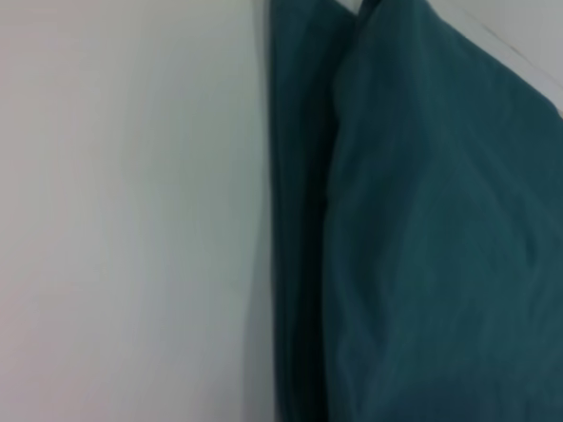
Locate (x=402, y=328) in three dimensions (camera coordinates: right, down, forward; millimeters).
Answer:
(46, 45, 222)

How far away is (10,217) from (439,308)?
163mm

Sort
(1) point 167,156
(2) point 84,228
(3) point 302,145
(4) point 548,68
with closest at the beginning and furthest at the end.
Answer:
1. (2) point 84,228
2. (1) point 167,156
3. (3) point 302,145
4. (4) point 548,68

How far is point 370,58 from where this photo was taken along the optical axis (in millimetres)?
248

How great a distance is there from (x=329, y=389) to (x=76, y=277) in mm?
94

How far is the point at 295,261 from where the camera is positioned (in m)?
0.216

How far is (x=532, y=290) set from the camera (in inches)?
11.12

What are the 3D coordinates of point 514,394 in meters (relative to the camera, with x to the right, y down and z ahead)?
(0.106, 0.084, 0.268)

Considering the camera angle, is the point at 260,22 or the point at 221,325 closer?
the point at 221,325

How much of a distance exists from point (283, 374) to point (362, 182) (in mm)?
78

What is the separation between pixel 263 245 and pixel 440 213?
78mm

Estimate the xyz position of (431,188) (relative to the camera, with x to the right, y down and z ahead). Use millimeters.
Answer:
(61, -9, 239)

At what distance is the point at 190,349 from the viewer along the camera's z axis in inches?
7.27

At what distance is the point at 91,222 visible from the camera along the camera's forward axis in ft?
0.579

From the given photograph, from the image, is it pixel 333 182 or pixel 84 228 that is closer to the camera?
pixel 84 228

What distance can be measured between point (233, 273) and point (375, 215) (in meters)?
0.059

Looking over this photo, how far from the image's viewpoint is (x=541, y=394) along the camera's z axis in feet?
0.926

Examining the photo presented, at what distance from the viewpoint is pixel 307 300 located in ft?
0.698

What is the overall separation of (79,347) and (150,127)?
0.257 ft

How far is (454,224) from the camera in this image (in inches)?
9.74

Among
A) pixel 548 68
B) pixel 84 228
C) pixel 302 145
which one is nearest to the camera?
pixel 84 228

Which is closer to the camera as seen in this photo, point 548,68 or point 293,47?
point 293,47

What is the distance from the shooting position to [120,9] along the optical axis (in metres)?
0.210
